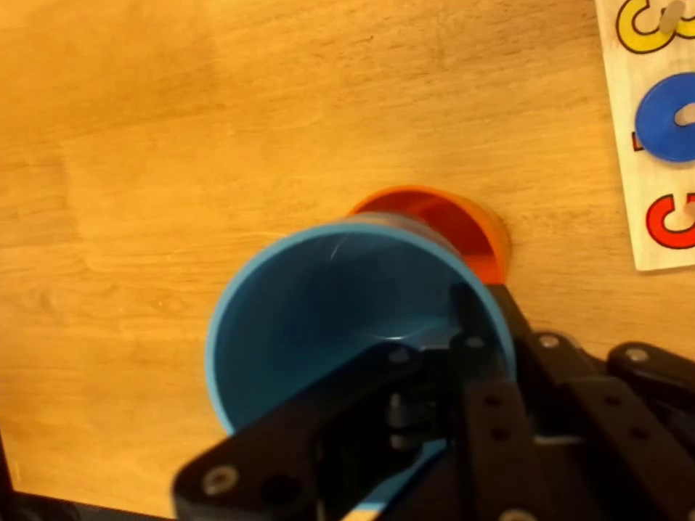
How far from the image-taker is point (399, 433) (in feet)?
0.39

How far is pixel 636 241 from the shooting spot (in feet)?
0.80

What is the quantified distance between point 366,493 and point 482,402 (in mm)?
35

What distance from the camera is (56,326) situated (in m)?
0.45

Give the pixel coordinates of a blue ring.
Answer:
(687,140)

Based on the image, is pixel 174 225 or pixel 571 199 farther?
pixel 174 225

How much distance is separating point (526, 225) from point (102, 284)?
12.47 inches

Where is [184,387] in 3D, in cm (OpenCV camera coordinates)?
(-11.8, 9.3, 40.1)

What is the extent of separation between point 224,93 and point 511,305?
25.6cm

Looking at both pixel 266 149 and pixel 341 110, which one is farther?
pixel 266 149

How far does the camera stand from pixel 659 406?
0.11 m

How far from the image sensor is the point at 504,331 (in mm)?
128

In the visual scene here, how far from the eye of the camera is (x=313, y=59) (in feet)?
1.01

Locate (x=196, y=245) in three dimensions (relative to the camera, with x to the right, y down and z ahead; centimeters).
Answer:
(-10.2, -1.0, 37.2)

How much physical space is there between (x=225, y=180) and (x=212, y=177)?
0.41 inches

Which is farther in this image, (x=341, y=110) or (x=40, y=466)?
(x=40, y=466)

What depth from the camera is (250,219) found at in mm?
348

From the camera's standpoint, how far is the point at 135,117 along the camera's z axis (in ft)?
1.23
